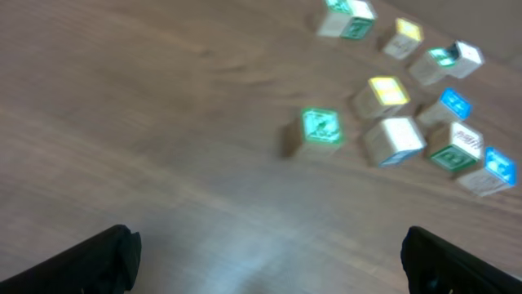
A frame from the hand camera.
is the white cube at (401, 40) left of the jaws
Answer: no
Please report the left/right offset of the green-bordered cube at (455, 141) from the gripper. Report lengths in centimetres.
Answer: The left/right displacement of the green-bordered cube at (455, 141) relative to the tool tip is 17.0 cm to the right.
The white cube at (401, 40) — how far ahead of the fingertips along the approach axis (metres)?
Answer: The approach depth from the fingertips to the white cube at (401, 40) is about 0.251 m.
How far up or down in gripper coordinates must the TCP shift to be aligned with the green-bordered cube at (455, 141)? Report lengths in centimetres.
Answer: The gripper's vertical error to the green-bordered cube at (455, 141), expressed in its own frame, is 2.4 cm down.
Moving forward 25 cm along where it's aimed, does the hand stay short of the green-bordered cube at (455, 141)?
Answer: no
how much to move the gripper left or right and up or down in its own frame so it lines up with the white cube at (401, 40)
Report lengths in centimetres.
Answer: The sideways and vertical offset from the gripper's axis to the white cube at (401, 40) is 15.8 cm to the right and 5.0 cm up.
